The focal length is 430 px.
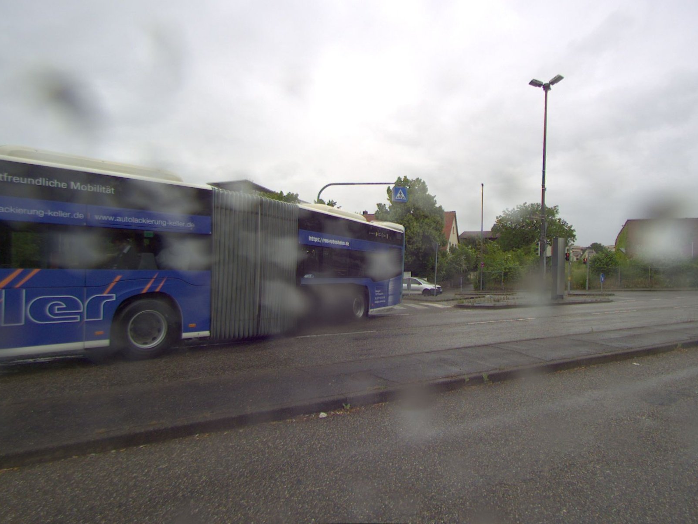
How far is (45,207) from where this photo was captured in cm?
614

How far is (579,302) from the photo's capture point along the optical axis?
1764 cm

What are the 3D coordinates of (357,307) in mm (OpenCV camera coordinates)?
(242, 1243, 12145)

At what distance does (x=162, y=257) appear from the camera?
23.8 feet

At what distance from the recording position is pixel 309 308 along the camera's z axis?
9.76 meters

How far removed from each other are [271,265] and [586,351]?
5.85m

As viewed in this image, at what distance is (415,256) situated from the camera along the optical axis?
44163mm

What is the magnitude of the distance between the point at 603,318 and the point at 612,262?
31.5 meters

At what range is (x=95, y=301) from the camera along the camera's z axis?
258 inches

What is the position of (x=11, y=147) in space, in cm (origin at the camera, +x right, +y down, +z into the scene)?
(-445, -145, 590)

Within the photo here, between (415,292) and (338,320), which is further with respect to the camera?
(415,292)

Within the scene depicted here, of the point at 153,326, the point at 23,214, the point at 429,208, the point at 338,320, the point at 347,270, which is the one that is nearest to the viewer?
the point at 23,214

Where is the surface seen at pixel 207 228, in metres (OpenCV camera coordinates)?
(-2.49, -0.56, 7.70)

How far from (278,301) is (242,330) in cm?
95

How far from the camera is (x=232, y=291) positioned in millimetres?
8067

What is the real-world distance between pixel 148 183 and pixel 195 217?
0.88m

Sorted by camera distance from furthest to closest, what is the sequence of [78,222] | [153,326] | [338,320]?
[338,320], [153,326], [78,222]

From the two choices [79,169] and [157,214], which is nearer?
[79,169]

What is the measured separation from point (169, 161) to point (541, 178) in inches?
708

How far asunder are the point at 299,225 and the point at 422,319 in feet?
15.5

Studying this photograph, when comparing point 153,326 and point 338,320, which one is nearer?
point 153,326

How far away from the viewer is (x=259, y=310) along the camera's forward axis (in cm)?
844

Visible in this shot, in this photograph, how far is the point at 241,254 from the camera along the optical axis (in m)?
8.17
